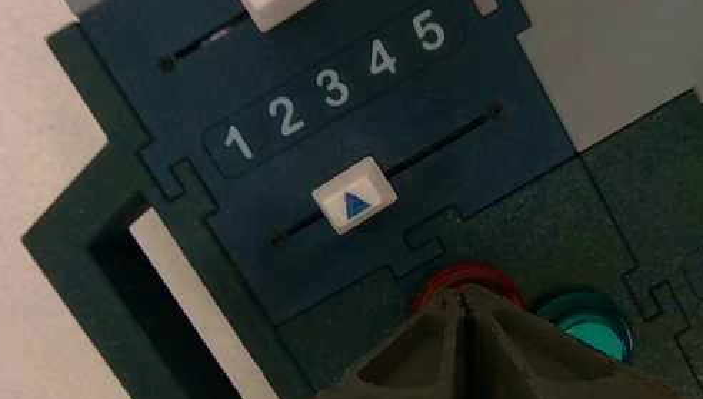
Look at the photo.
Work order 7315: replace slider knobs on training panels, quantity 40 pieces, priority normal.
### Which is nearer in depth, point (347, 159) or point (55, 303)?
point (347, 159)

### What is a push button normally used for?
It is normally pressed to trigger an action or to switch something on or off.

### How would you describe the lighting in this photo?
The lighting is dim, leaving the board and the gripper rather dark.

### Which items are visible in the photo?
Task board, sliders, round buttons, gripper

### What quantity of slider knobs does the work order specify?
40 pieces

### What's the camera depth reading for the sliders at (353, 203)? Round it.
around 16 centimeters

